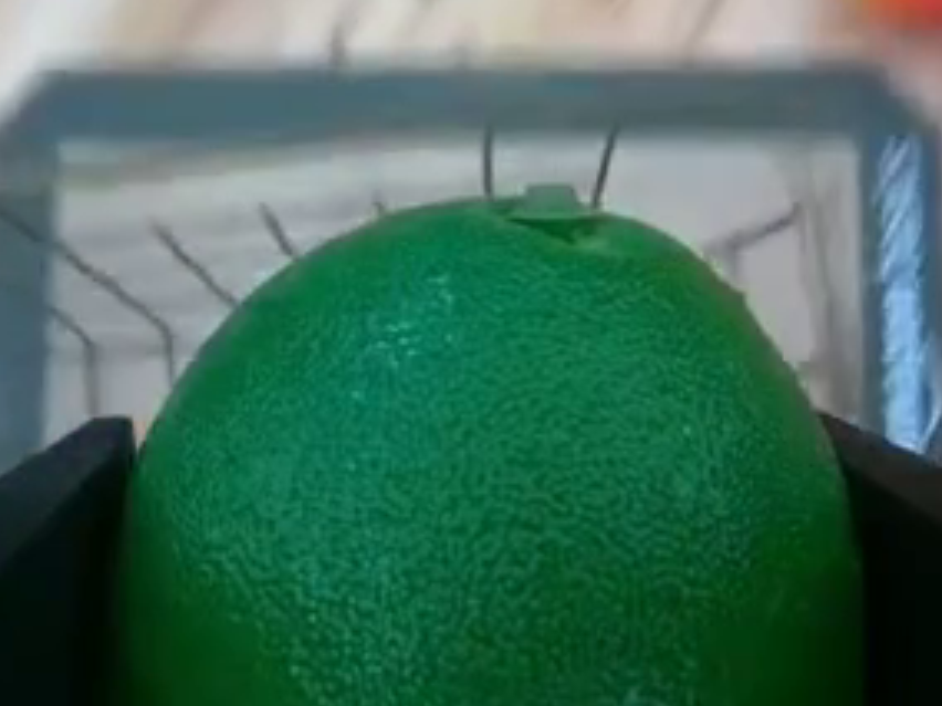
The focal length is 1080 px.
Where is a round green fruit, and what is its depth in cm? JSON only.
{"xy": [482, 498], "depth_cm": 7.5}
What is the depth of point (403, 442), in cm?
7.7
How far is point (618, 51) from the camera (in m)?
0.33
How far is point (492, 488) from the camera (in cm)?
7.5
